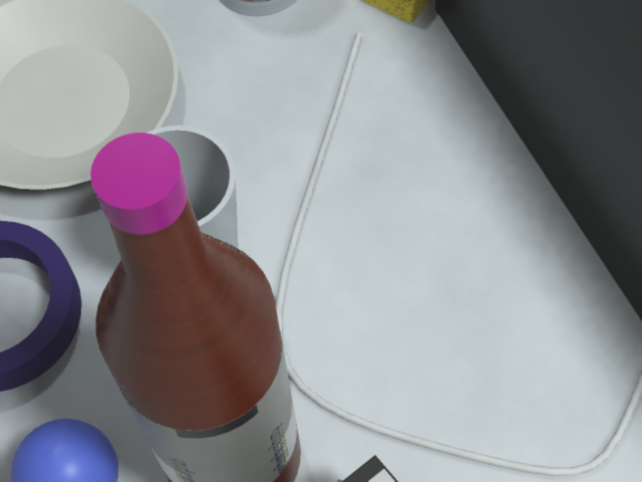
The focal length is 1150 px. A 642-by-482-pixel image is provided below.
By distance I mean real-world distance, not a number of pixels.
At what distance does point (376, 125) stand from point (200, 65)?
129 mm

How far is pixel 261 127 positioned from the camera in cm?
75.1

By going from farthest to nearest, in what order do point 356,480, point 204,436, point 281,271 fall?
1. point 281,271
2. point 356,480
3. point 204,436

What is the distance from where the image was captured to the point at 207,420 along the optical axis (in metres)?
0.487

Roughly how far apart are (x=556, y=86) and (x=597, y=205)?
0.073 meters

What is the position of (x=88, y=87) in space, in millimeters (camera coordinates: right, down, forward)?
(-155, -102, 767)

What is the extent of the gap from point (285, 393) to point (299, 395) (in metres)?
0.122

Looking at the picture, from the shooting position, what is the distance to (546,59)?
0.654 metres

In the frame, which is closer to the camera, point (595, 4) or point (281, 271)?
point (595, 4)

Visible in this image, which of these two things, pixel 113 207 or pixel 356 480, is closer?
pixel 113 207

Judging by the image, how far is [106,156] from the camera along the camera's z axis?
1.263 ft

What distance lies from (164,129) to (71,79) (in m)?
0.182

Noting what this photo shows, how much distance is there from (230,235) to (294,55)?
195mm

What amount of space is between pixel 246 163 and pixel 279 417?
23.8 centimetres

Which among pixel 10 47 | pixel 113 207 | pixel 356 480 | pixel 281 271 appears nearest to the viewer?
pixel 113 207

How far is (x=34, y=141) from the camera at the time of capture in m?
0.748

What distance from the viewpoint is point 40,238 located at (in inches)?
27.18

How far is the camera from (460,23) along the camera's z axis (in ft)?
2.482

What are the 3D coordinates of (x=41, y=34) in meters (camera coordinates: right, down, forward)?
(-0.191, -0.141, 0.785)

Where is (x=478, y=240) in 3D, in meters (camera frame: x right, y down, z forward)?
(0.097, 0.000, 0.705)

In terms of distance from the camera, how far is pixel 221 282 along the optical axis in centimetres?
44.5

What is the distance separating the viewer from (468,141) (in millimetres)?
739

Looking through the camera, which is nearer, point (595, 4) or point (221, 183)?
point (595, 4)
